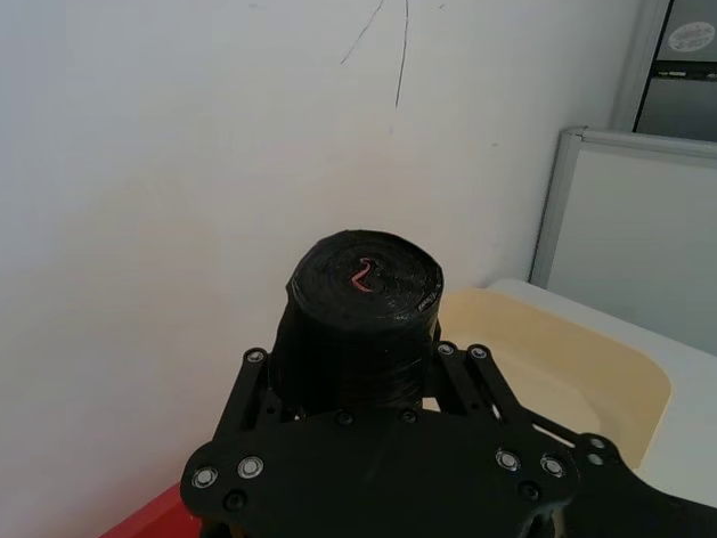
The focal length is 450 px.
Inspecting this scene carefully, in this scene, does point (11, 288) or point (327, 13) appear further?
point (327, 13)

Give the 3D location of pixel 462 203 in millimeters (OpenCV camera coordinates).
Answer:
(146, -92, 633)

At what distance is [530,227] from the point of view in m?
0.88

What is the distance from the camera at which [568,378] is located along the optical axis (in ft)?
1.80

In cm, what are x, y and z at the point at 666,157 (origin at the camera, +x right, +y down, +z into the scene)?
(52.0, -18.8, 75.2)

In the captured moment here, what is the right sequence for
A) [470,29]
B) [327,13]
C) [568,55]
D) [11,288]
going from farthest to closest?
[568,55]
[470,29]
[327,13]
[11,288]

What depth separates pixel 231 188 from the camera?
348mm

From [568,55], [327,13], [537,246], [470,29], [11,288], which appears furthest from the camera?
[537,246]

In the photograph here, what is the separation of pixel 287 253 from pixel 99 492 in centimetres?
24.2

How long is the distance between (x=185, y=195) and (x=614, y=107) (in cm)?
107.0

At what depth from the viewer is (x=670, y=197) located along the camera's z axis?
762 millimetres

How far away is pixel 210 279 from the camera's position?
0.36m

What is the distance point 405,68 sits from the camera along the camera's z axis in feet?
1.48

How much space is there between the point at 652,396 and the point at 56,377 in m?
0.55

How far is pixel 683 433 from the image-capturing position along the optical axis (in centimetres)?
54.8

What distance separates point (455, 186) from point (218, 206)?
1.174 feet

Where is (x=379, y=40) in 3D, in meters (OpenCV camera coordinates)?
(0.019, -0.210, 0.410)

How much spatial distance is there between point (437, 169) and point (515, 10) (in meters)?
0.23

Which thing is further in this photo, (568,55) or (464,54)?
(568,55)

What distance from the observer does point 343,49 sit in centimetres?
38.4

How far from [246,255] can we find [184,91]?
13.6 cm

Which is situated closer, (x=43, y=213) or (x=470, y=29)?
(x=43, y=213)

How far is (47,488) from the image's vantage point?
1.019ft
